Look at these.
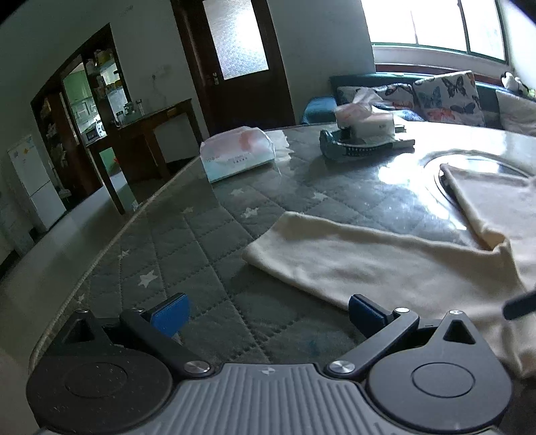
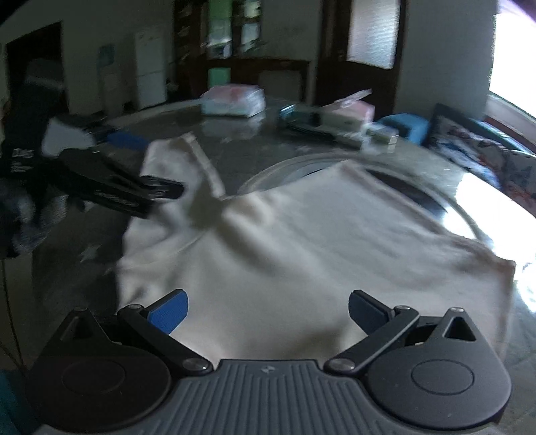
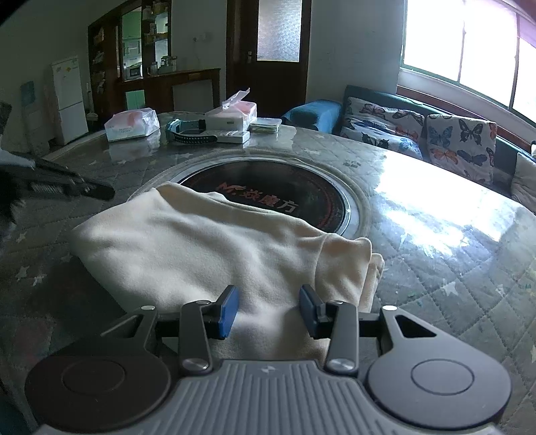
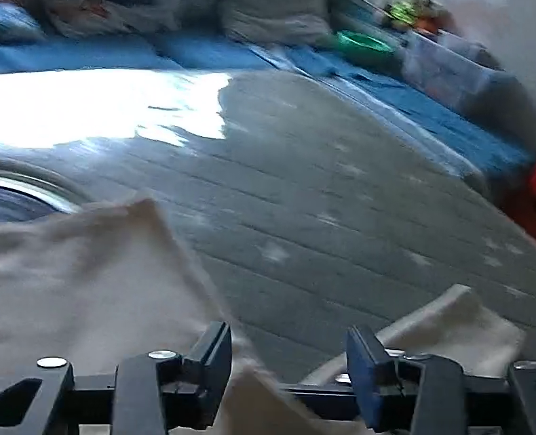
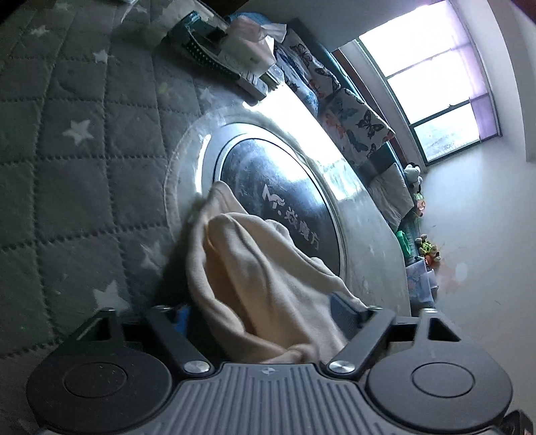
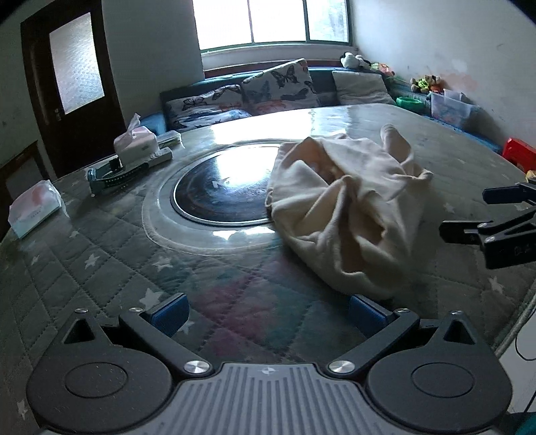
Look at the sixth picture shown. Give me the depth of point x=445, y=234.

17.2 centimeters

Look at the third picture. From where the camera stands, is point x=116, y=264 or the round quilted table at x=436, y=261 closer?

point x=116, y=264

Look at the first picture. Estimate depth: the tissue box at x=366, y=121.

39.4 centimeters

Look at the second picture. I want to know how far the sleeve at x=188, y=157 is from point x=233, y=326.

27.1 centimeters

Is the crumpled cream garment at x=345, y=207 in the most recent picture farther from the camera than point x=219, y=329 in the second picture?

yep

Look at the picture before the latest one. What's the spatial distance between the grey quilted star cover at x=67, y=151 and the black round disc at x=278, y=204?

23.0 centimeters

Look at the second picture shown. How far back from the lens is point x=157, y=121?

50.1 centimeters

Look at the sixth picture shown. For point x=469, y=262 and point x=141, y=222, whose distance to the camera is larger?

point x=141, y=222

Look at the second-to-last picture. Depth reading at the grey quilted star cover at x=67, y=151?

11.6 centimeters

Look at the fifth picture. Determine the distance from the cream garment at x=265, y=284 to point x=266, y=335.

3.4 centimeters

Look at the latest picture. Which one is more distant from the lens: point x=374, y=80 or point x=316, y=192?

point x=374, y=80

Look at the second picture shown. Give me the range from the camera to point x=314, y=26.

183.7 centimeters

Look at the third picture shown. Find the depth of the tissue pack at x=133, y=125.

50.1 centimeters

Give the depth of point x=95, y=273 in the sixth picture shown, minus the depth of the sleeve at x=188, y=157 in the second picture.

-11.1 centimeters

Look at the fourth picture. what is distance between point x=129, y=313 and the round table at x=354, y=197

29.7 centimeters

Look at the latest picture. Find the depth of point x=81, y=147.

180.9 centimeters

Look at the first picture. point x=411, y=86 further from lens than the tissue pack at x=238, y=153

yep

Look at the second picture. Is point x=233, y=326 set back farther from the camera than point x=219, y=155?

nope

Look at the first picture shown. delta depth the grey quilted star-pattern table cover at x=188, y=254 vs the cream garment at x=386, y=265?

7.2 centimeters

